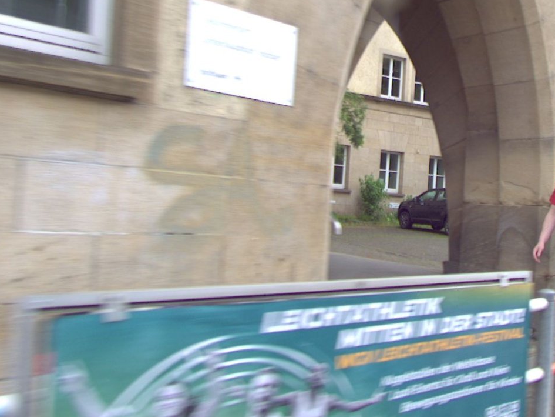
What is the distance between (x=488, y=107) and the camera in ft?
18.7

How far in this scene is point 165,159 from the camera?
3.07m

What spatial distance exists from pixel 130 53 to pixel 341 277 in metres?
2.96

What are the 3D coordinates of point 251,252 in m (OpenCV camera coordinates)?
(-0.14, 0.24, 3.36)

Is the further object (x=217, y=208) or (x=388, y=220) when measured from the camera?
(x=388, y=220)

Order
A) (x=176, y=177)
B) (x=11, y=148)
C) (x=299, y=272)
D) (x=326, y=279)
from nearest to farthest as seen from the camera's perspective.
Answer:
(x=11, y=148) < (x=176, y=177) < (x=326, y=279) < (x=299, y=272)

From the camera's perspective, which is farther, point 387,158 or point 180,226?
point 387,158

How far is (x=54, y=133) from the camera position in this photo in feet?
9.11

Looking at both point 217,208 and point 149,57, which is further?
point 217,208

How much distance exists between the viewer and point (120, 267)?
2.96 metres

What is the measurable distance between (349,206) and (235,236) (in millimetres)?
20295

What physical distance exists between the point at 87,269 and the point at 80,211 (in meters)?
0.26

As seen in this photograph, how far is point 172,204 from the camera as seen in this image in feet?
10.2

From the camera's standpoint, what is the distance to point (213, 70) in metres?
3.18

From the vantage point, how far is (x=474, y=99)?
583cm

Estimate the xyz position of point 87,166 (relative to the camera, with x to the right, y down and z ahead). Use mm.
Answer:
(-876, -192, 2881)

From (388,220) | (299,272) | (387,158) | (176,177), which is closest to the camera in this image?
(176,177)

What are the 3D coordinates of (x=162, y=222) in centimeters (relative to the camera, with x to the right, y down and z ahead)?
(-57, 7, 306)

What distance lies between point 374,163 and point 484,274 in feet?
60.1

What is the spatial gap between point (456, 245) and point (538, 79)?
1982mm

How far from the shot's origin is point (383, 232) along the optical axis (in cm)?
1795

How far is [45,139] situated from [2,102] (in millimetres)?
220

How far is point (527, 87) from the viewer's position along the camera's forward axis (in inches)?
200
